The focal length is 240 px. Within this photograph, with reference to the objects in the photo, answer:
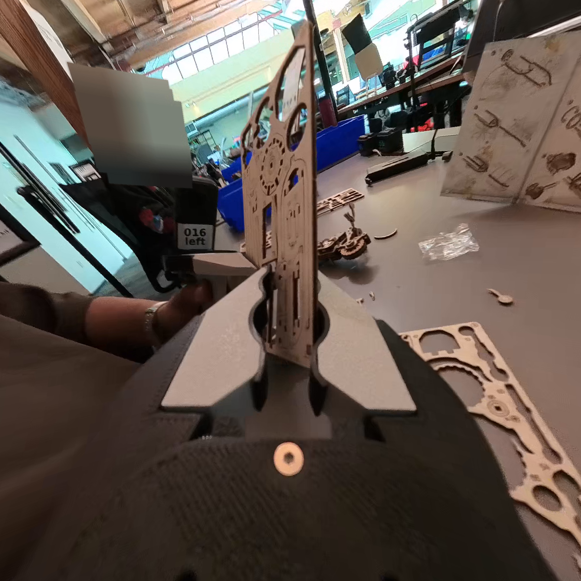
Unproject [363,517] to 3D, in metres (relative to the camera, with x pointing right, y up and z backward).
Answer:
(0.013, -0.040, -0.042)

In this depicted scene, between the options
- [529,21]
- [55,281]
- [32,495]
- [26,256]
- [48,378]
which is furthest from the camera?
[55,281]

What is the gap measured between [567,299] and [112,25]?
7.13m

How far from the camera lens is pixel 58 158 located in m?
4.61

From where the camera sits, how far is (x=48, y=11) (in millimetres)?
3529

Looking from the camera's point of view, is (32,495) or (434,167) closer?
(32,495)

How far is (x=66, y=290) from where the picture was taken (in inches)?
132.32

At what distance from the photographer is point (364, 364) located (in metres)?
0.07

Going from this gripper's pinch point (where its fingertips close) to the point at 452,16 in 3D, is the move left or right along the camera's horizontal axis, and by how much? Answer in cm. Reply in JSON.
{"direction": "right", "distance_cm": 104.1}

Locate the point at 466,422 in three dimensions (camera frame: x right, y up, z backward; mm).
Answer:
(44, -33, -60)

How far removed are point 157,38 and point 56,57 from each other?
4934 mm

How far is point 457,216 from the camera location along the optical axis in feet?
1.12

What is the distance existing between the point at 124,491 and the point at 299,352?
0.08 metres

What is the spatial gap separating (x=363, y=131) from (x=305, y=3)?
104.6 cm

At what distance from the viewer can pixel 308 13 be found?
133.2cm

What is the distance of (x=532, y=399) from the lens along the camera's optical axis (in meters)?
0.15

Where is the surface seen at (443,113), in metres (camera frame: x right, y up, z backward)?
(1.270, 1.468, -2.023)

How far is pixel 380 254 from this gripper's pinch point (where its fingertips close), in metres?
0.23

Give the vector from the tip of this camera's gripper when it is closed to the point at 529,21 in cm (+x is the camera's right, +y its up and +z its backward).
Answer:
(29.0, 31.2, -14.3)

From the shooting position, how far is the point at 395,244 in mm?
349

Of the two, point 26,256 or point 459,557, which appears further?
point 26,256

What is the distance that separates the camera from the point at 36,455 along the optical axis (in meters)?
0.19

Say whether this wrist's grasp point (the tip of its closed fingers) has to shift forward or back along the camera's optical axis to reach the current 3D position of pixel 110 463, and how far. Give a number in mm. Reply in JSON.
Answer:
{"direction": "back", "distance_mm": 100}

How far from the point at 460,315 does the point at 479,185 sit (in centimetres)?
22.0

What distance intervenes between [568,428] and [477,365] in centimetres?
5.1

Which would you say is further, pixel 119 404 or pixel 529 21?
pixel 529 21

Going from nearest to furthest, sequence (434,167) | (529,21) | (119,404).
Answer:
(119,404), (529,21), (434,167)
